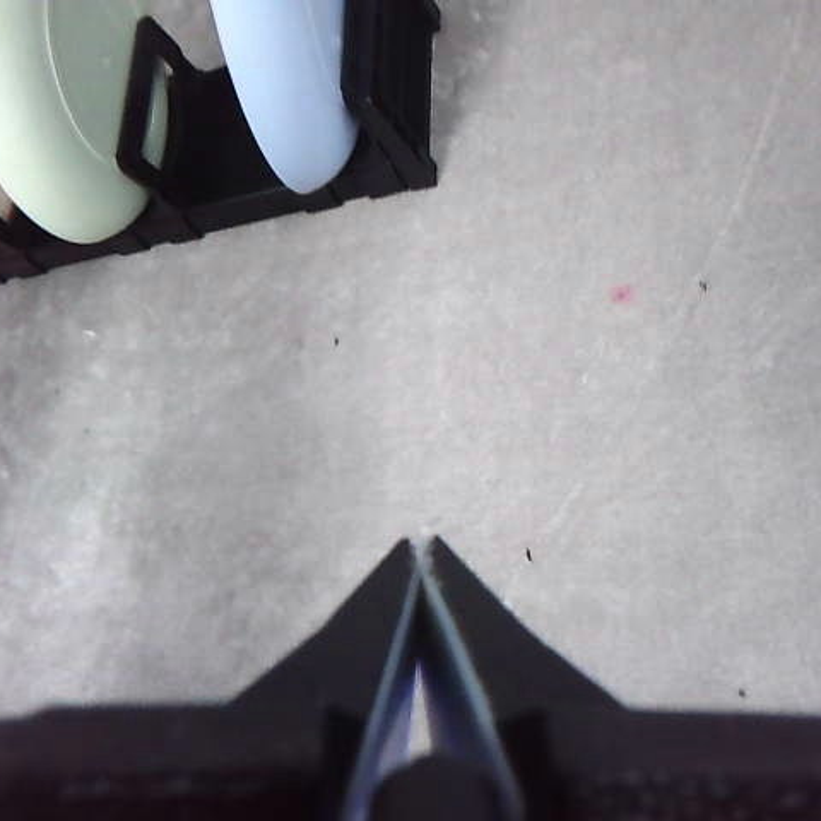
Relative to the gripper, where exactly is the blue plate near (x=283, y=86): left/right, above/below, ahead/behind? Left by 0.059 meters, up by 0.081 meters and forward by 0.240 meters
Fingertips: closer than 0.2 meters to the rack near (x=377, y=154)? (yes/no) No
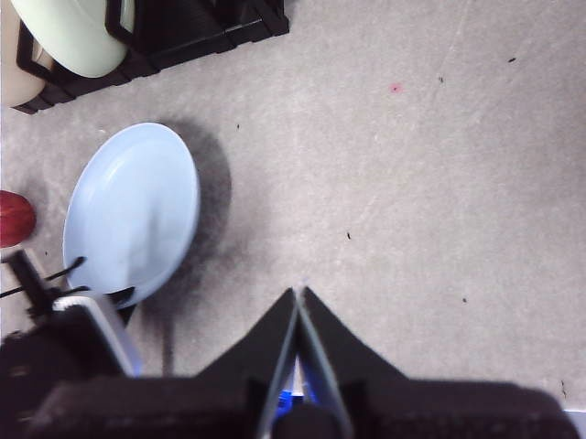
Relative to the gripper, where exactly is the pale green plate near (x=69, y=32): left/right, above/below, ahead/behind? Left by 0.204 meters, up by 0.094 meters and forward by 0.287 meters
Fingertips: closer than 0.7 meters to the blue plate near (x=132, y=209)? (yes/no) Yes
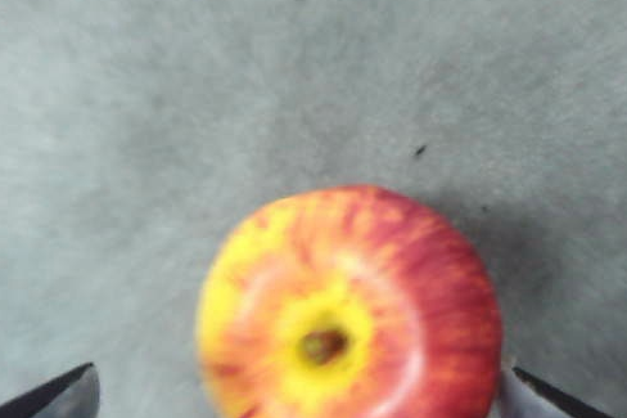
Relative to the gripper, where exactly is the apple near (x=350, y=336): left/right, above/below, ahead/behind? Right by 0.009 meters, up by 0.017 meters and back by 0.011 meters
